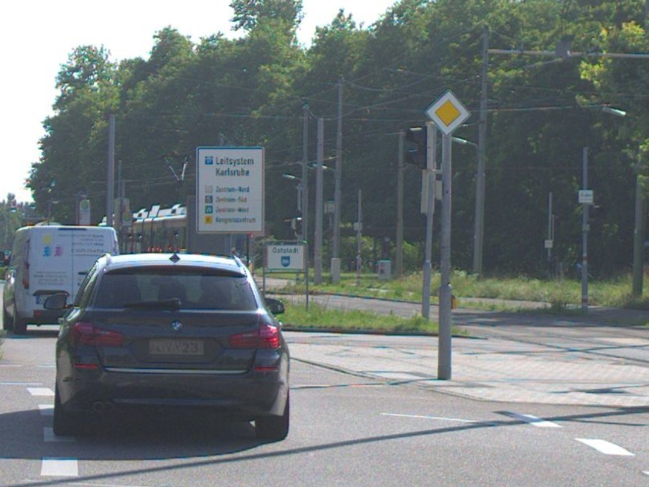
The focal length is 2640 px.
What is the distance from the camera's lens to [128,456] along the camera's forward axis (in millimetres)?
19807

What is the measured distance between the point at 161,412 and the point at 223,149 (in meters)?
54.5

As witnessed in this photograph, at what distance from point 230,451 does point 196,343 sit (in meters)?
1.22

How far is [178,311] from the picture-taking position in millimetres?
19657

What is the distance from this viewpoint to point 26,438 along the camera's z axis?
21.2 metres

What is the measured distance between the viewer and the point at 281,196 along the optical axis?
73856 millimetres

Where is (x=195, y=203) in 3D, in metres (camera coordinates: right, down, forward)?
(-3.61, -1.10, 73.61)

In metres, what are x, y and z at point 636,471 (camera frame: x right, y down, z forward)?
(2.31, 1.68, 19.69)

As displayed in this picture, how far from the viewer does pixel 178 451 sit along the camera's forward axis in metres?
20.2

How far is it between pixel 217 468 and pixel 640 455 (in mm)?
3965

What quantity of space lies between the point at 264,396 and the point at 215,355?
48cm

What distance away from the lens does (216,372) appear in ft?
63.8

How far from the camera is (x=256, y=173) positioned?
2906 inches

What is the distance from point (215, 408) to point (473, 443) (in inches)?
116

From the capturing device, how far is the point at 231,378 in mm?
19547

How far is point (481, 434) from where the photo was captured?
895 inches

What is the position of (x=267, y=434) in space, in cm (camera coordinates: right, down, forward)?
(-44, 148, 2054)
